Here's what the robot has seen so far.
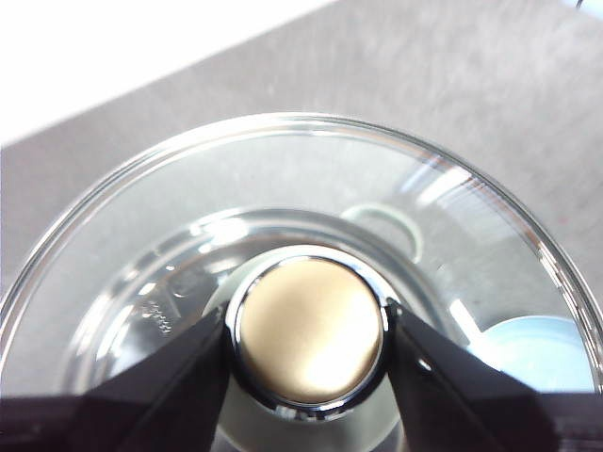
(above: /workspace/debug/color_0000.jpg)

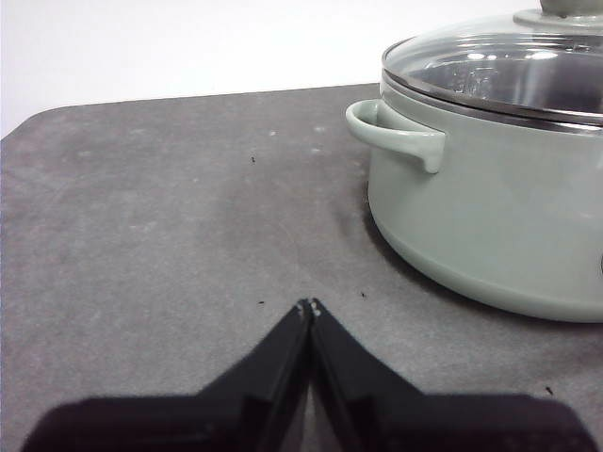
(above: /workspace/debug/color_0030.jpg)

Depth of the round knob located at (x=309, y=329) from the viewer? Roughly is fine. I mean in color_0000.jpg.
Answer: 10 cm
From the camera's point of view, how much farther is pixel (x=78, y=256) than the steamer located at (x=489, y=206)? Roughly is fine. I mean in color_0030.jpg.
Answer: 12 cm
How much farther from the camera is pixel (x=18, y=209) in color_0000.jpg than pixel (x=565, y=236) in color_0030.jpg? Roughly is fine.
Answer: 28 cm
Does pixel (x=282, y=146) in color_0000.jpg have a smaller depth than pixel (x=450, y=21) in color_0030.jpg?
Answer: yes
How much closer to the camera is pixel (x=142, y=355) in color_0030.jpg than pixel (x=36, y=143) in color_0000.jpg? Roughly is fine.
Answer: 30 cm
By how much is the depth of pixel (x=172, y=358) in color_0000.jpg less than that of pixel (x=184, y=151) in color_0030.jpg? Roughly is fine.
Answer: 44 cm
